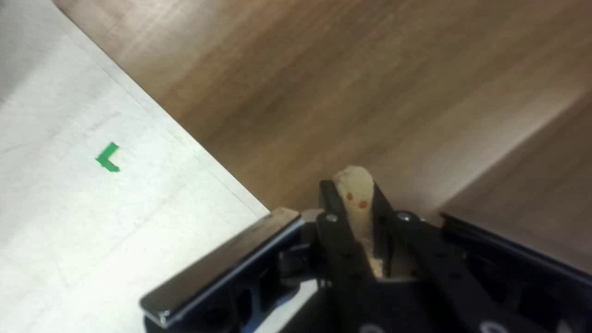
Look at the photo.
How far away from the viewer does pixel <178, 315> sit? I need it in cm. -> 8.2 centimeters.
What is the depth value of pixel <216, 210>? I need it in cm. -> 101.6 centimeters.
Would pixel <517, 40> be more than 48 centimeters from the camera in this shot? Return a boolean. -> False
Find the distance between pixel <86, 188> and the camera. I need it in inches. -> 37.6 inches.
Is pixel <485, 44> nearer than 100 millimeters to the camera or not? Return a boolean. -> False
